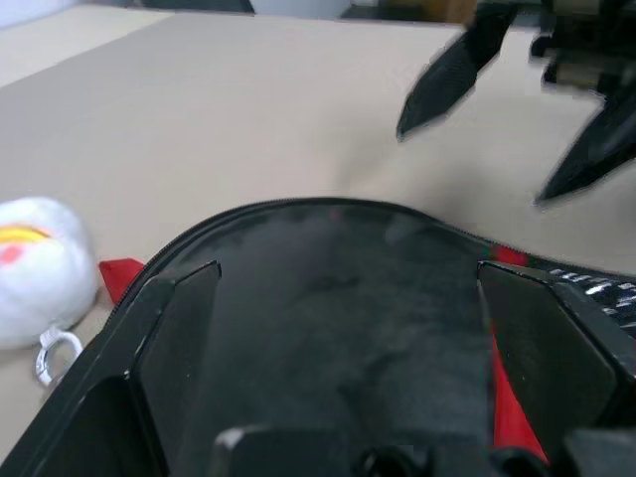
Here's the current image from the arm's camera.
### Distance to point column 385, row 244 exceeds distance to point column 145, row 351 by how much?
around 15.1 centimeters

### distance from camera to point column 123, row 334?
around 6.3 centimeters

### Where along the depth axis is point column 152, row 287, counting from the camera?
around 7.4 centimeters

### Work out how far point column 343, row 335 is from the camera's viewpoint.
around 17.2 centimeters

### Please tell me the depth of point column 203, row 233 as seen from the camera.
around 22.1 centimeters

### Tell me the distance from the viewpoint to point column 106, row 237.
around 23.2 centimeters

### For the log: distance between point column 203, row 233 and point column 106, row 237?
around 6.2 centimeters

